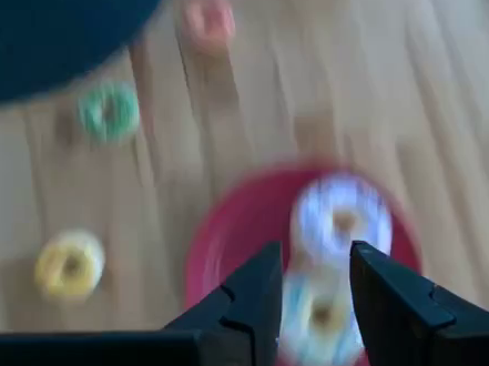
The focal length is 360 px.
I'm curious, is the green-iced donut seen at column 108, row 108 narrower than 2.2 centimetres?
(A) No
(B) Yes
A
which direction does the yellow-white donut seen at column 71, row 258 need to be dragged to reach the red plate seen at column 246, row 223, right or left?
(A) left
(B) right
B
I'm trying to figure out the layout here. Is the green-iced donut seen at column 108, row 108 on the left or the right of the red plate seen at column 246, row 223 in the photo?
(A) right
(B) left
B
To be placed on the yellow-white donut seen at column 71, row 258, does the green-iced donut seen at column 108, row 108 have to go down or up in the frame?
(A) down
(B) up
A
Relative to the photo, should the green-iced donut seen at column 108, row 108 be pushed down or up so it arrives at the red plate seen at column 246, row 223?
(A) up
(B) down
B
